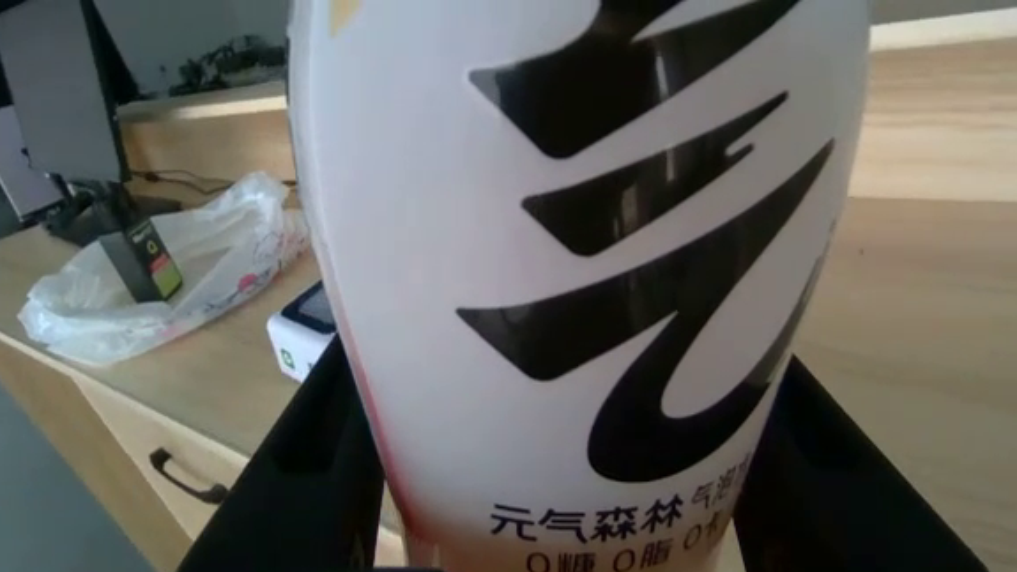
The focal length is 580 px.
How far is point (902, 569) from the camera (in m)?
0.065
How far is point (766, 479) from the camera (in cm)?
8.5
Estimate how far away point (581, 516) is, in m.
0.074
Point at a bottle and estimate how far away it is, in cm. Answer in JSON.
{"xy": [581, 266], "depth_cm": 5.7}
